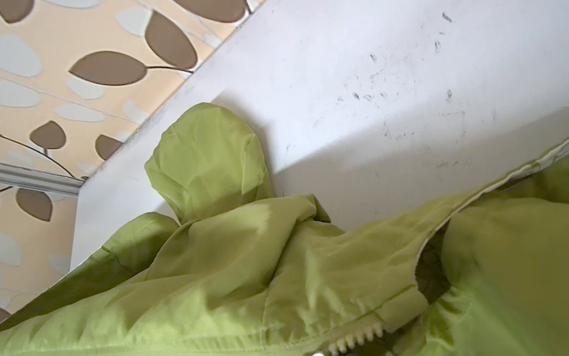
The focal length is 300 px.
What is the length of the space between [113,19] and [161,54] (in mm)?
75

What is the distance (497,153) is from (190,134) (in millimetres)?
362

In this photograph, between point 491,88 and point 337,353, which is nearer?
point 337,353

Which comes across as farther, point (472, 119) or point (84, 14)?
point (84, 14)

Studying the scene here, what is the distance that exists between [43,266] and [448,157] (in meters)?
0.93

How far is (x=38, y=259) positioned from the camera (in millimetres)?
815

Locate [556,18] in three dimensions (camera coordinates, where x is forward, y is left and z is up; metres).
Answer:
(0.185, -0.188, 0.104)

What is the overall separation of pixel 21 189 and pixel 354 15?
888 millimetres

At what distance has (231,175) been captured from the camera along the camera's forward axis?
0.39m

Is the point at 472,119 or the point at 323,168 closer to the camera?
the point at 472,119

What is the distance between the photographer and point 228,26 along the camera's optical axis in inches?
20.90

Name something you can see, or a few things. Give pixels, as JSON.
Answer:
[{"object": "teeth", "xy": [359, 338]}]

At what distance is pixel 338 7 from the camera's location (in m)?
0.34

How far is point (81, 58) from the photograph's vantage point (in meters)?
0.58

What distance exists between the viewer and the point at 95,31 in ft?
1.75

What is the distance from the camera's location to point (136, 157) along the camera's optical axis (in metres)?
0.66

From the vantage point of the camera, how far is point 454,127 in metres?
0.22

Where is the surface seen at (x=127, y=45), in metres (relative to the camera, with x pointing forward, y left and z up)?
(0.556, 0.241, 0.195)
